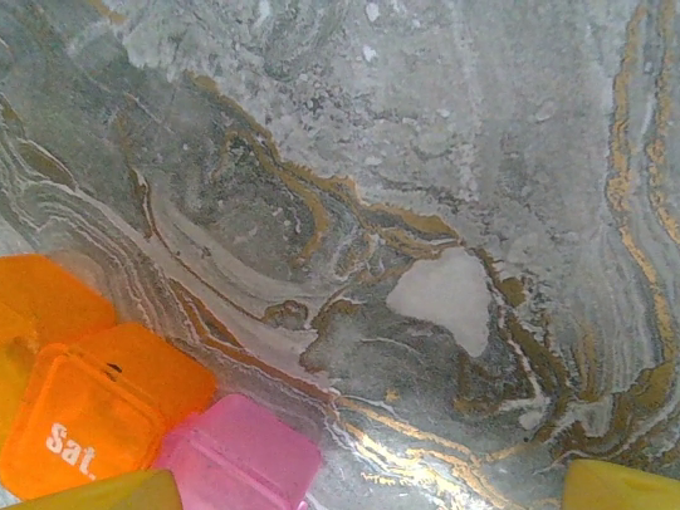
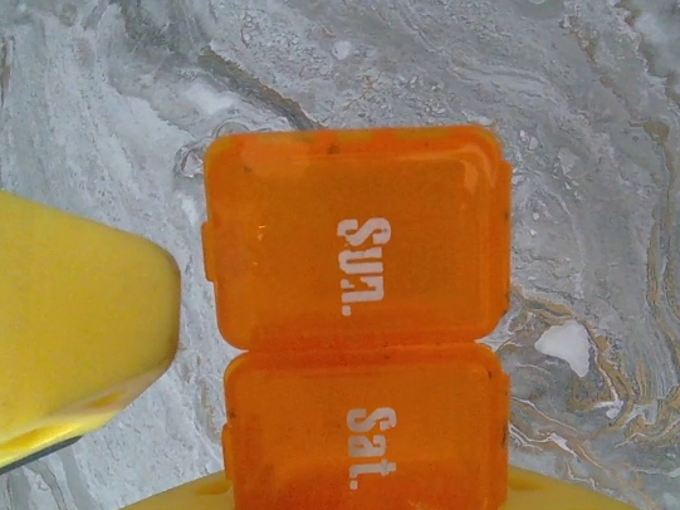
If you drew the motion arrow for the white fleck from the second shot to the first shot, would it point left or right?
Left.
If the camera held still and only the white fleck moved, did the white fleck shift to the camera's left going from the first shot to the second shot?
No.
